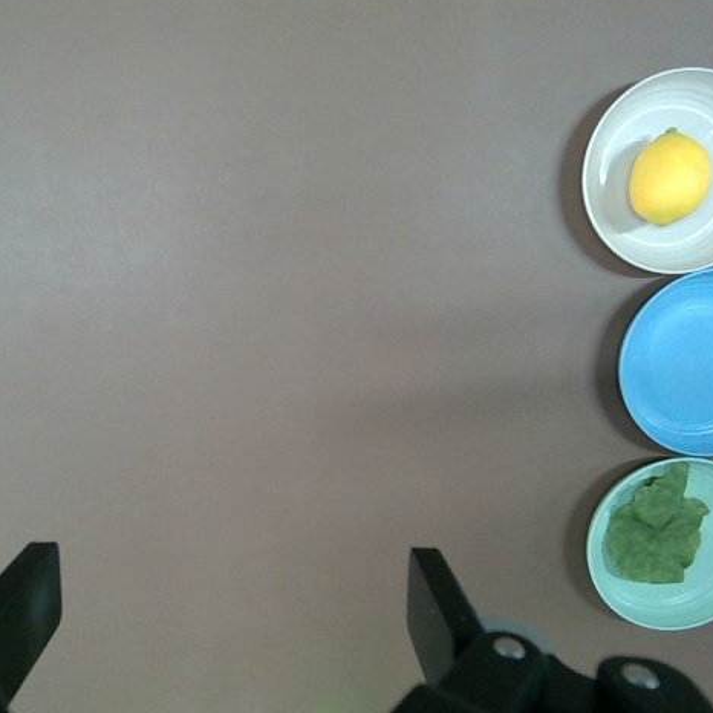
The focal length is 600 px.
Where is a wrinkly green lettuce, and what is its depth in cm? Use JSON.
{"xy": [654, 537], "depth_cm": 64.8}
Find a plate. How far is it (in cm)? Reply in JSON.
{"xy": [687, 361], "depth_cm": 62.0}
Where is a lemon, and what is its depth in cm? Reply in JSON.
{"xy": [670, 178], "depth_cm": 54.7}
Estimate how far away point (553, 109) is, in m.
0.596
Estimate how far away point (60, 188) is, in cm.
60.1
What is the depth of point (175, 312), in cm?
62.0
